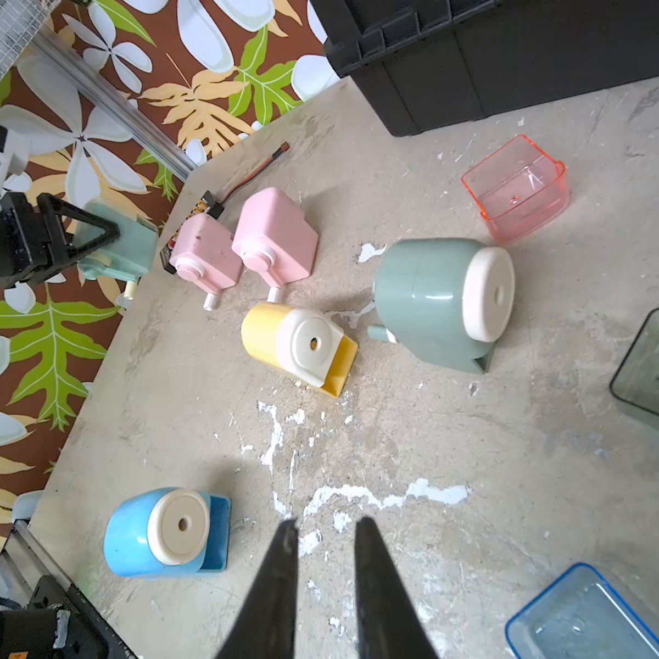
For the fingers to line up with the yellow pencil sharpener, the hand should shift 2 centimetres left.
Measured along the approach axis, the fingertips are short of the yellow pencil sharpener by 16 centimetres.
